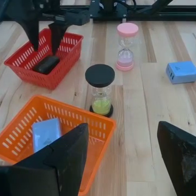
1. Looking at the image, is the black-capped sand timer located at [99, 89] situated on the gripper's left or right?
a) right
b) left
b
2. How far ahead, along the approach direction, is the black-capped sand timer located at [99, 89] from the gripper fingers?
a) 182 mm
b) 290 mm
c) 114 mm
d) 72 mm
a
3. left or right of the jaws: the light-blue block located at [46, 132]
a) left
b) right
a
